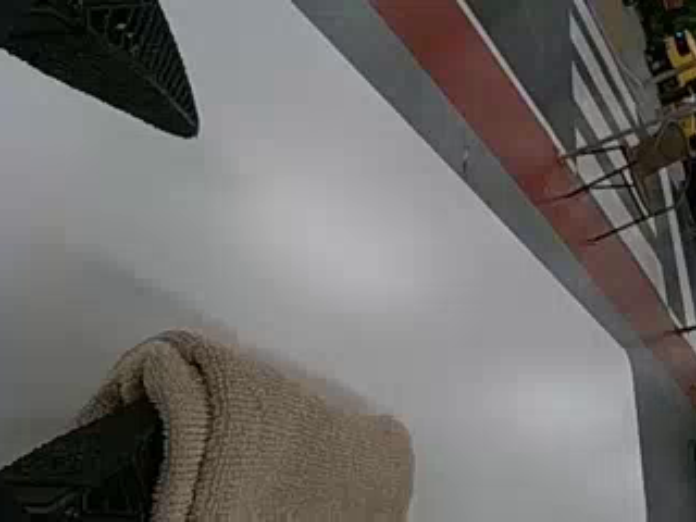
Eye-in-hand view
Where along the depth axis is pixel (x=581, y=390), counting from the camera? Report lengths in m. Round it. Tell me briefly.
Answer:
That's 0.57 m.
Is pixel (x=560, y=253) farther from the camera than pixel (x=481, y=425), or is it the other way around? Tell me briefly.
Answer:
Pixel (x=560, y=253).
Measure pixel (x=581, y=390) to pixel (x=114, y=31), straight line. Report lengths in m. Round it. Tell me briefly.
Answer:
That's roughly 0.61 m.
Which is nearer to us in this shot, pixel (x=344, y=177) or pixel (x=662, y=70)? Tell me briefly.
Answer:
That would be pixel (x=344, y=177).
Depth of pixel (x=114, y=31) from the viewer? Report lengths in m. Round it. Tell me briefly.
Answer:
It's roughly 0.13 m from the lens.
